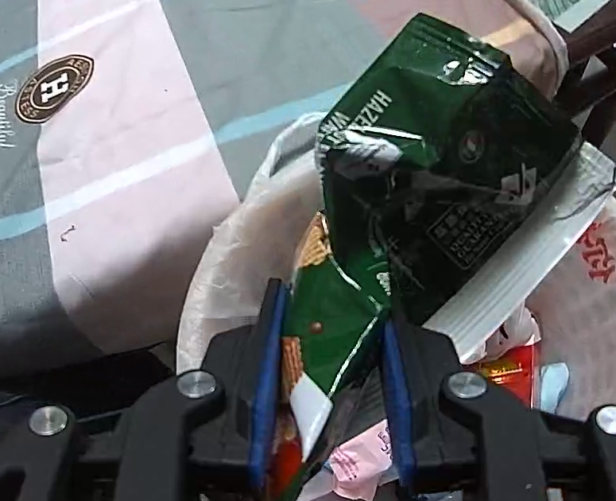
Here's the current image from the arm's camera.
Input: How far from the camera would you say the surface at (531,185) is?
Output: It's 0.113 m away.
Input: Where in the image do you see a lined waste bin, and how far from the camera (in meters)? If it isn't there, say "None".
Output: (611,313), 0.272 m
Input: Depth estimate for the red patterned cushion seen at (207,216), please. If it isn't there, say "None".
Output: None
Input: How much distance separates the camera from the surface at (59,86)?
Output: It's 0.358 m away.
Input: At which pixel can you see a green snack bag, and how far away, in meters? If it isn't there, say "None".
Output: (428,170), 0.104 m
